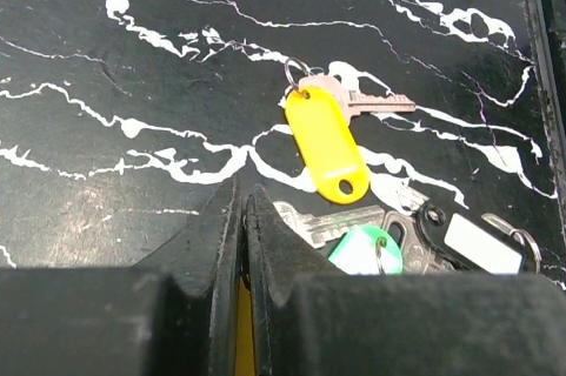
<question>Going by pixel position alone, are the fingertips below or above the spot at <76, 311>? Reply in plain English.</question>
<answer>The fingertips appear above the spot at <76, 311> in the 2D image.</answer>
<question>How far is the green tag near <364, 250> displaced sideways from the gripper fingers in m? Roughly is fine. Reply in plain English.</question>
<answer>0.04 m right to line up with the green tag near <364, 250>.</answer>
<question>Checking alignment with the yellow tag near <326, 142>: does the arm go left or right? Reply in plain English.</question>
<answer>From what I can see, right.</answer>
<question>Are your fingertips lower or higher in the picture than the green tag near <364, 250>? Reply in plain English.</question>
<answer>The fingertips are higher in the picture.</answer>
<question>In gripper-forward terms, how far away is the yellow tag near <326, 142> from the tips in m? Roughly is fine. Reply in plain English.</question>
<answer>Roughly 0.03 m.</answer>
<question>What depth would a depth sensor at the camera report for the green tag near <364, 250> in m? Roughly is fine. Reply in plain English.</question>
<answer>Roughly 0.15 m.</answer>
